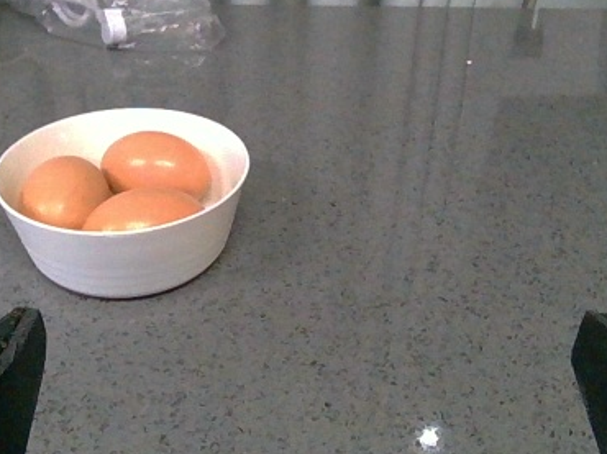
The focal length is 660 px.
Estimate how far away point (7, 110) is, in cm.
47.3
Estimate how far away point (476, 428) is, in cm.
23.6
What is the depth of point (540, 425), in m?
0.238
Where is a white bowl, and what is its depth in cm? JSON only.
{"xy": [133, 264], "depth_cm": 27.4}
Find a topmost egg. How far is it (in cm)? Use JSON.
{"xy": [158, 159], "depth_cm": 33.0}
